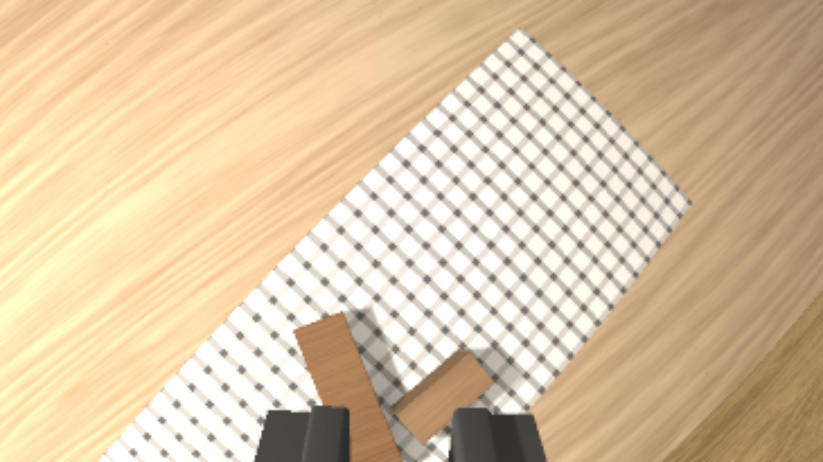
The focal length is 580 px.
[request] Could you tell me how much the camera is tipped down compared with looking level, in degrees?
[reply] around 78°
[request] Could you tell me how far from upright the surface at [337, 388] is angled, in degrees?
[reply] around 90°
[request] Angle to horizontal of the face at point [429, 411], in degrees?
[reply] around 0°
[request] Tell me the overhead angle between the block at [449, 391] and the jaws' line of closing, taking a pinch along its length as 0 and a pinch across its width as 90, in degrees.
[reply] around 41°
